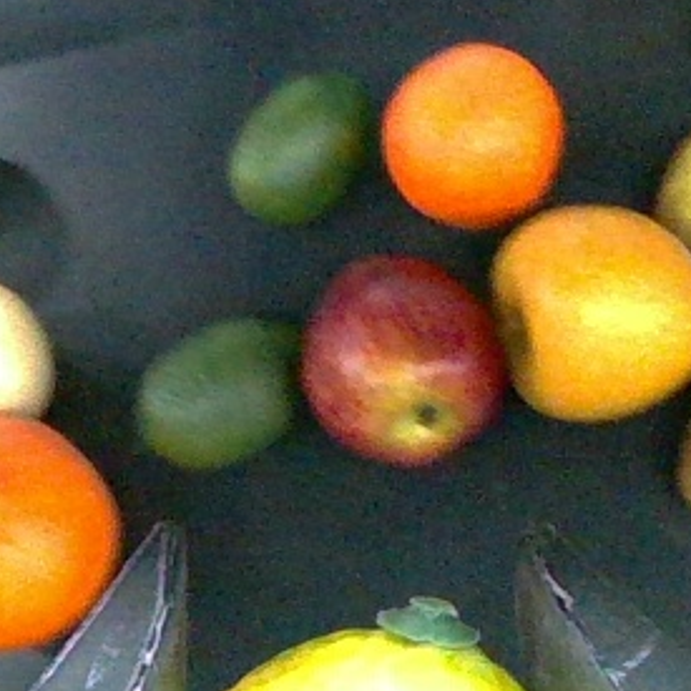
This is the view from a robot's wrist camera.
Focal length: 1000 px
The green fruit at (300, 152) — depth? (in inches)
17.6 inches
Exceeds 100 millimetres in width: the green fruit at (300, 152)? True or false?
false
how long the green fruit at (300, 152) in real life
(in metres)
0.078 metres
